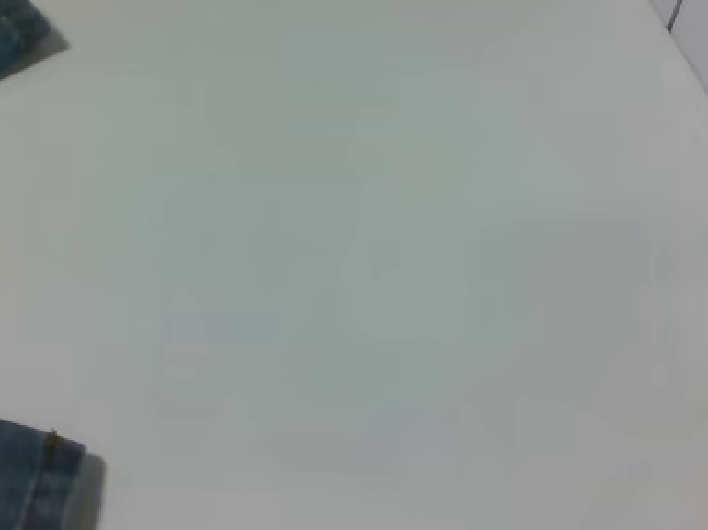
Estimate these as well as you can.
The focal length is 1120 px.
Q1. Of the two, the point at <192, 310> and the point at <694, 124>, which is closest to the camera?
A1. the point at <192, 310>

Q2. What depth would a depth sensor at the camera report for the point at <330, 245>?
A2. roughly 19.7 inches

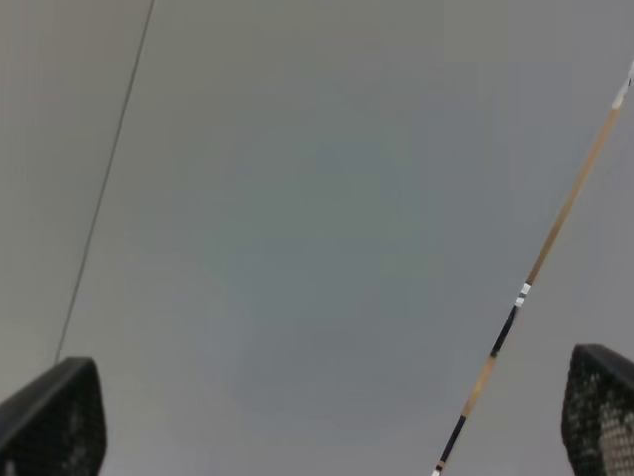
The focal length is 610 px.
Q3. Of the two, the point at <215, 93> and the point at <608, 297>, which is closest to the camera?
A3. the point at <608, 297>

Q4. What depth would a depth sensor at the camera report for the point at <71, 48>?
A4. roughly 22.0 inches

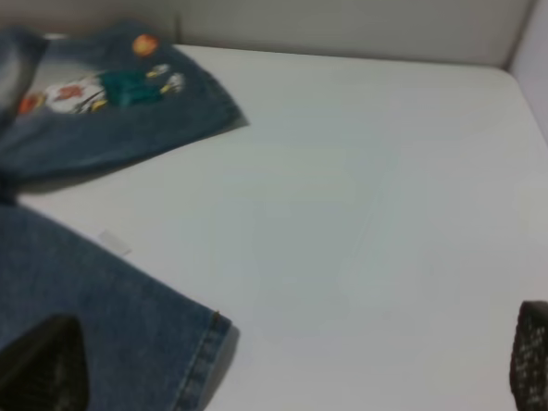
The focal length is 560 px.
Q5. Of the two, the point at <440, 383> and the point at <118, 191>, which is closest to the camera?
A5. the point at <440, 383>

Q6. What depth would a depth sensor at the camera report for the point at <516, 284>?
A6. roughly 18.9 inches

